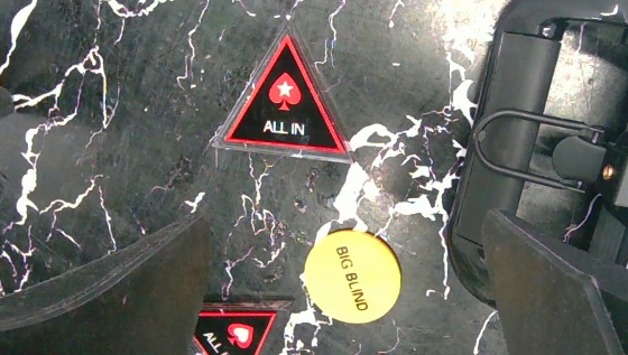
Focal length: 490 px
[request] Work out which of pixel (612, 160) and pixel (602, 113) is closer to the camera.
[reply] It's pixel (612, 160).
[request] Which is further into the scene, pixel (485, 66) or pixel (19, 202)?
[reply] Pixel (19, 202).
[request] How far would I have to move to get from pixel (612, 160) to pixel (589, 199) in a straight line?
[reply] It's about 45 mm.
